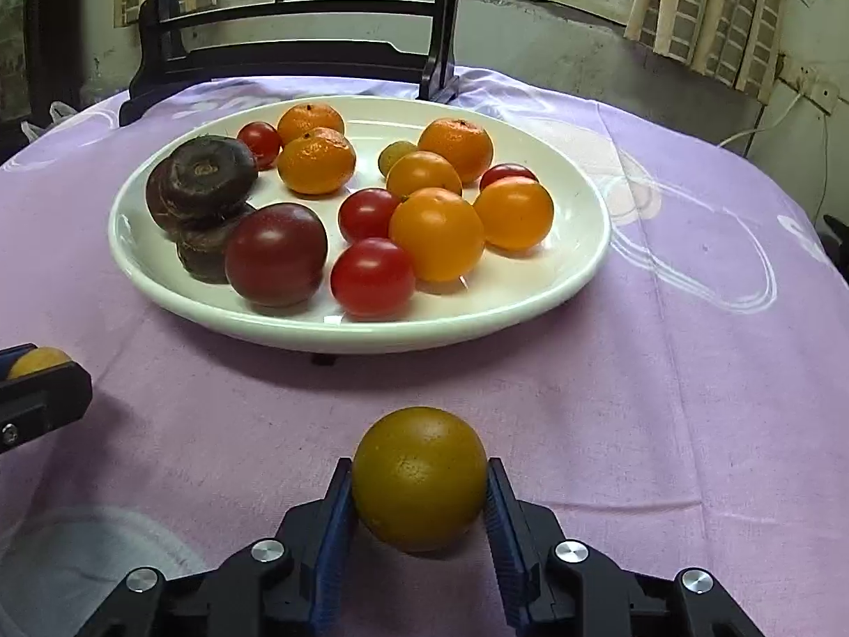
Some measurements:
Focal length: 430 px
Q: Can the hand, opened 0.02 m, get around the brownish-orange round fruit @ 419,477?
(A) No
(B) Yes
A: A
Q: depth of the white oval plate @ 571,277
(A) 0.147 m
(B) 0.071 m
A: A
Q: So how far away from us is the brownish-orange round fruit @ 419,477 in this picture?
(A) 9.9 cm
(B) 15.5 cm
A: A
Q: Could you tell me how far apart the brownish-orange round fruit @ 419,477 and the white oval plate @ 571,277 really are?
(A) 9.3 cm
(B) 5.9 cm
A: A
